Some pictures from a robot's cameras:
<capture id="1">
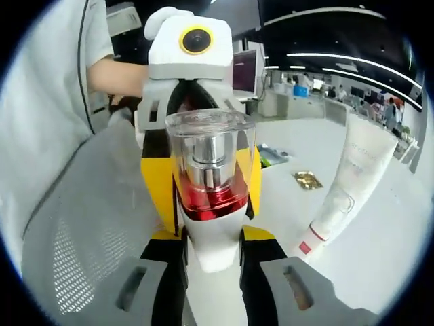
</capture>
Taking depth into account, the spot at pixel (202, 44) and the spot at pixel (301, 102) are 296.1 cm apart.
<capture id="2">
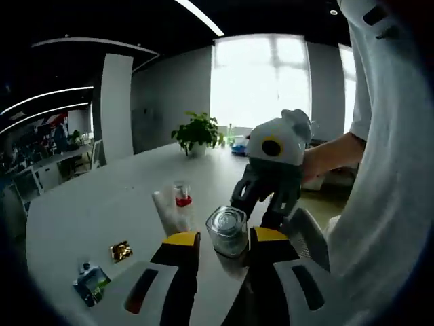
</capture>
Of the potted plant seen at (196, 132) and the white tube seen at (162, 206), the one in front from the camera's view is the white tube.
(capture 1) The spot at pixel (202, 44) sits 8.7 cm from the camera.
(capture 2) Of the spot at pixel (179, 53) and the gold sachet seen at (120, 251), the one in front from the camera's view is the gold sachet seen at (120, 251).
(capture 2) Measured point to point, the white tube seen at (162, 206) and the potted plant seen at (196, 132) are 83.6 cm apart.
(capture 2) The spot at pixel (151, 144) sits 328.5 cm from the camera.
